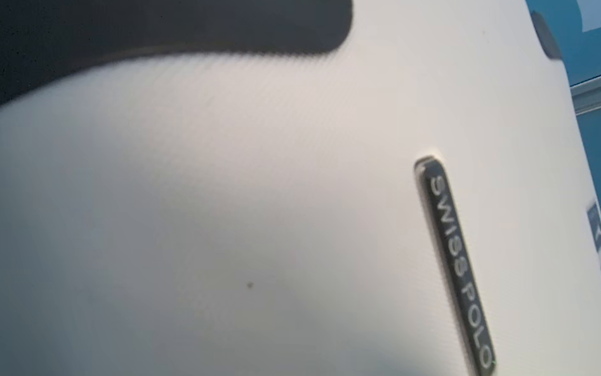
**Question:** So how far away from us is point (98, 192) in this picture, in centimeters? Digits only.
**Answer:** 7.3

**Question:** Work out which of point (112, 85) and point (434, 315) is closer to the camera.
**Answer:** point (112, 85)

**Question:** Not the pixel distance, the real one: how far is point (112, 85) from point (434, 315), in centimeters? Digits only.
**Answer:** 9.0

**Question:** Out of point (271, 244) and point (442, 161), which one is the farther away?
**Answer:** point (442, 161)

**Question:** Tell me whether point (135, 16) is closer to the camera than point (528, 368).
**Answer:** Yep

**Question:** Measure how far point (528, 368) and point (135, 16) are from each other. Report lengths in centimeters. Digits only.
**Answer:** 14.5

